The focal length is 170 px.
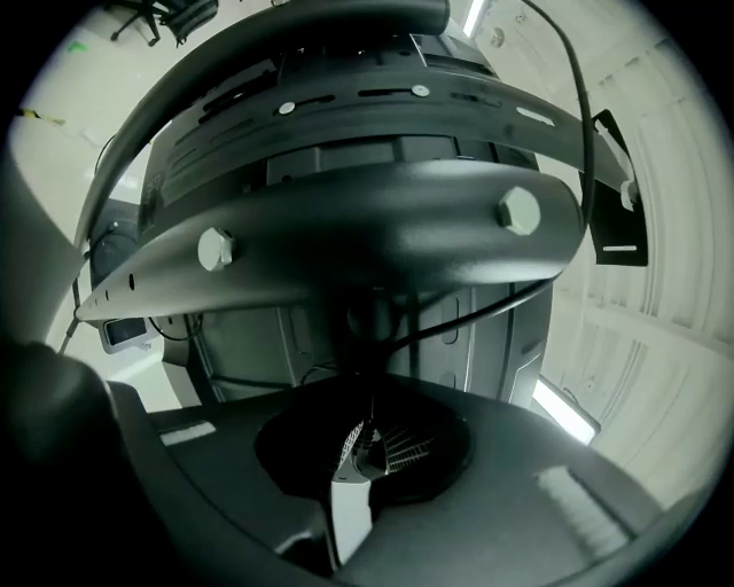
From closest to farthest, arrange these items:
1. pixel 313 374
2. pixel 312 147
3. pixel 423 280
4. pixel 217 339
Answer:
1. pixel 423 280
2. pixel 312 147
3. pixel 313 374
4. pixel 217 339

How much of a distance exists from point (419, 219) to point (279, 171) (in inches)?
3.84

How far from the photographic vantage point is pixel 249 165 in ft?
0.295

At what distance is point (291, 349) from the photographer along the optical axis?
10.5 centimetres

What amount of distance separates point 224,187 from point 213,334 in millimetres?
188

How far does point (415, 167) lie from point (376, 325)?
7.9cm

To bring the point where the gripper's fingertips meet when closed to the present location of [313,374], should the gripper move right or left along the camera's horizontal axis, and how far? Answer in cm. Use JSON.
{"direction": "left", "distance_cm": 3.1}

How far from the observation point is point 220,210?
6.9 cm

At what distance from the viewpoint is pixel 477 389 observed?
0.200 m

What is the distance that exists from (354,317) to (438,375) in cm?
6.9

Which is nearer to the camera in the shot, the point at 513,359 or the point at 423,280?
the point at 423,280

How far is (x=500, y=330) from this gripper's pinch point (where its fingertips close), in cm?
19.4

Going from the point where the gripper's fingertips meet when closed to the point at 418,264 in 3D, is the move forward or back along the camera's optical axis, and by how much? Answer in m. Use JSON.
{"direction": "back", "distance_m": 0.053}

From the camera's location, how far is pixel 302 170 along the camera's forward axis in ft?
0.291

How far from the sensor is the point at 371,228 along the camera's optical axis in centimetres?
5.2

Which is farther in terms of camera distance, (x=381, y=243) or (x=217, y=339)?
(x=217, y=339)

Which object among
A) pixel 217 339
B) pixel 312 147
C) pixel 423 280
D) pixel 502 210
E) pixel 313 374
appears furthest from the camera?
pixel 217 339

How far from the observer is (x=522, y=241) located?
4.5 centimetres

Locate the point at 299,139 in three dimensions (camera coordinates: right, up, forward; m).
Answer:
(-0.043, 0.095, 0.083)

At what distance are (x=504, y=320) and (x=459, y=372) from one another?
14.0 centimetres

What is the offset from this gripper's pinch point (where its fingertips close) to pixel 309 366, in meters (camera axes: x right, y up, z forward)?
(-0.033, 0.002, 0.001)

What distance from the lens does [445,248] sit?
1.99 inches

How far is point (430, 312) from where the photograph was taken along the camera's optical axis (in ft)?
0.320

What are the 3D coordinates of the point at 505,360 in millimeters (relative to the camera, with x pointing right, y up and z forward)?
(191, -98, 196)

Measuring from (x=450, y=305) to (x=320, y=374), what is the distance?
97mm

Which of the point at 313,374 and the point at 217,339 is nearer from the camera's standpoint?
the point at 313,374

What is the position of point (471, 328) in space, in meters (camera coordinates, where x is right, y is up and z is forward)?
(0.066, -0.024, 0.101)
